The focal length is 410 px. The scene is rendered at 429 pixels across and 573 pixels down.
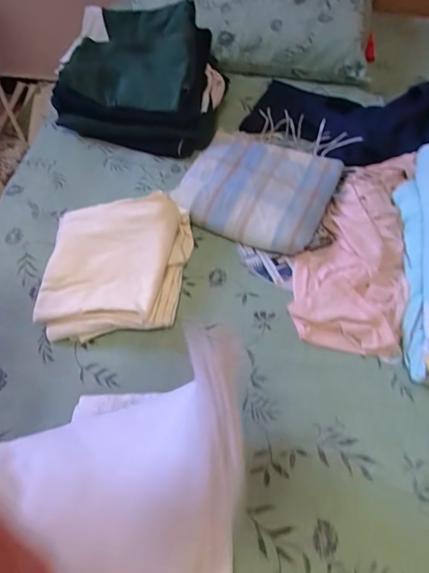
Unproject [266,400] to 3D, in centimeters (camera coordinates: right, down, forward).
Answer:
(7.5, 16.7, 59.4)

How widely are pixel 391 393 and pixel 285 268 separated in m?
0.257

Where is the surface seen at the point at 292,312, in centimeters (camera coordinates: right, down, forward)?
(12.3, 4.1, 64.3)

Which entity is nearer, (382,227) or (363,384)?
(363,384)

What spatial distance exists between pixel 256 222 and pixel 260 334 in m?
0.192

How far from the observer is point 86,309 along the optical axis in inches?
24.05

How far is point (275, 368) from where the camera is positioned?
61.3 centimetres

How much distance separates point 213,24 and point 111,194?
41.2cm

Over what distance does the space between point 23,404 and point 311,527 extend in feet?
1.408

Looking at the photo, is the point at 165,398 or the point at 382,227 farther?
the point at 382,227

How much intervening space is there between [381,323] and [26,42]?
4.357ft

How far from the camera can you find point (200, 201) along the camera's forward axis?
2.427 feet

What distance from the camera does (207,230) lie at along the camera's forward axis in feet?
2.403

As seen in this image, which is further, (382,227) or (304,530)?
(382,227)

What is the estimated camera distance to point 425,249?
2.223ft

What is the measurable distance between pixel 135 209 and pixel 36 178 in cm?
26.1

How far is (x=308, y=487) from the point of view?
1.742ft

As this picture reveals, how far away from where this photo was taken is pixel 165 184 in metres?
0.768

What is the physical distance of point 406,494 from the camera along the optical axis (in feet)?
1.732

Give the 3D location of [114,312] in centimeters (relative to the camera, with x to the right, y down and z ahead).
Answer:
(-14.8, 3.9, 60.4)

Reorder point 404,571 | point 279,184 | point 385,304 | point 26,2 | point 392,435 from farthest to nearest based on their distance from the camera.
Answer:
point 26,2 > point 279,184 > point 385,304 > point 392,435 > point 404,571

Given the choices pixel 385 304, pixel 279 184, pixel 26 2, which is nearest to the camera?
pixel 385 304

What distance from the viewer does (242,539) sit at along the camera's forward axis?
1.663 feet
